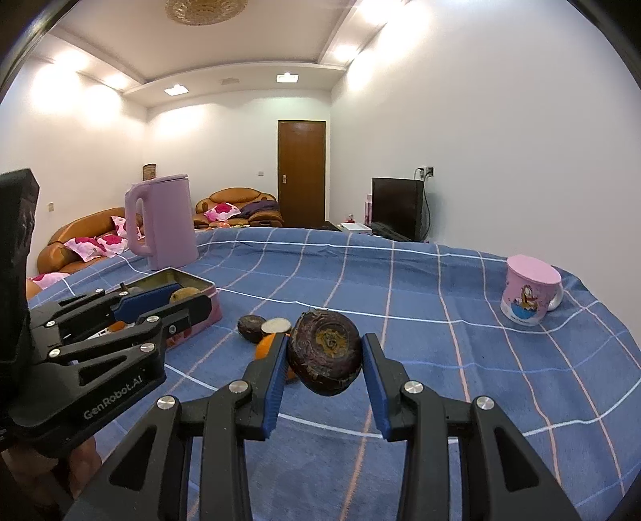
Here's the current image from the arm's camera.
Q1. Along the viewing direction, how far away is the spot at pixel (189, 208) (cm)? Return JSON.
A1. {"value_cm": 50.8}

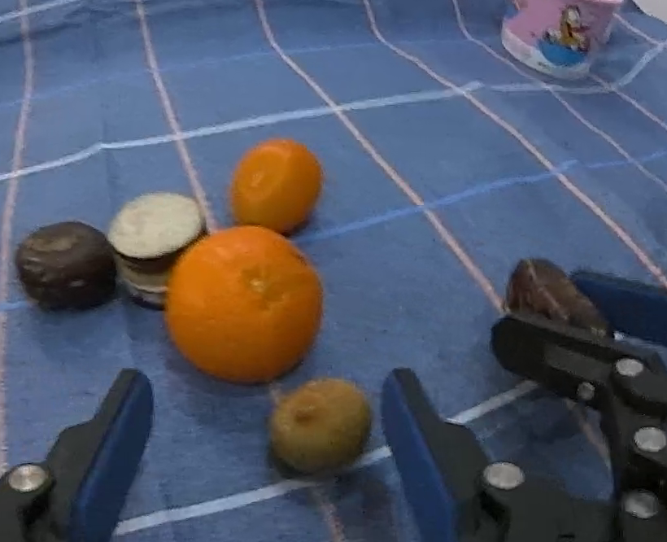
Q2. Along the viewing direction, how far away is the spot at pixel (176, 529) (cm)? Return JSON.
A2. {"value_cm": 11.4}

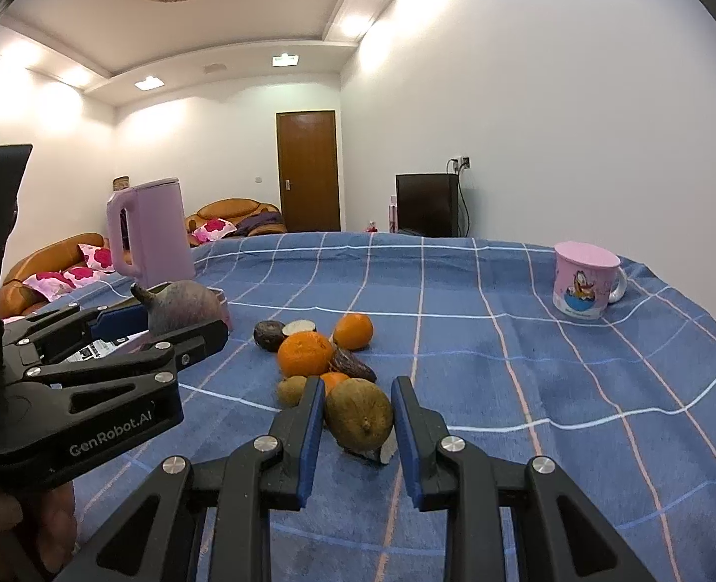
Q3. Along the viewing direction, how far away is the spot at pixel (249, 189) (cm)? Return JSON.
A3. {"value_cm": 402.1}

